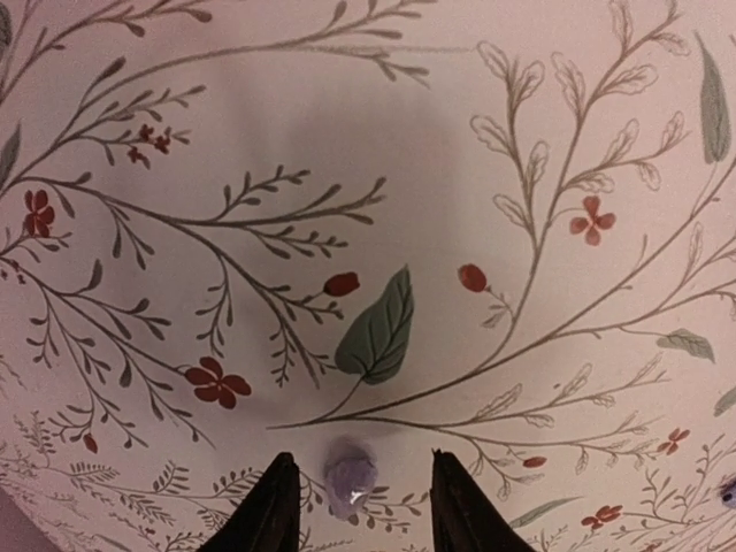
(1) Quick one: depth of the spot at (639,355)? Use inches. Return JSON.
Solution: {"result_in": 3.7}
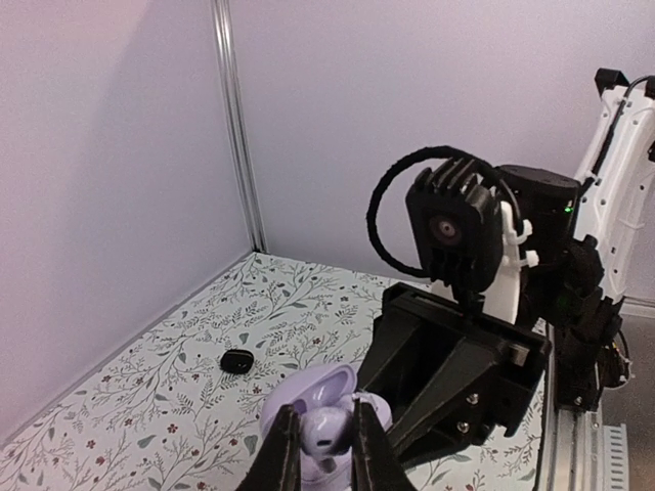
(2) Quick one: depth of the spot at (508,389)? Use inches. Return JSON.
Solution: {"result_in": 5.7}
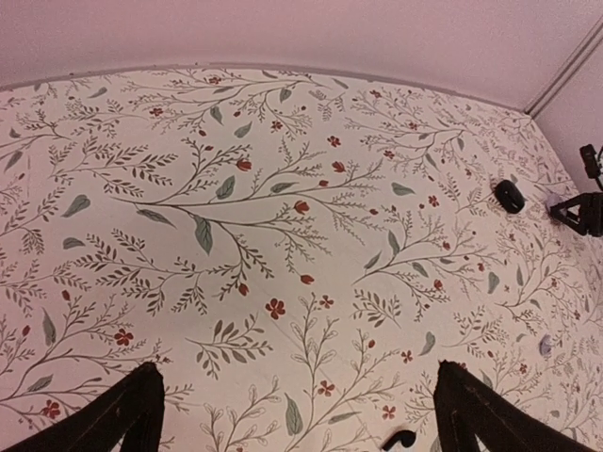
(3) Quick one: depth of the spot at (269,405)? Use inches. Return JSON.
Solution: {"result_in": 8.7}
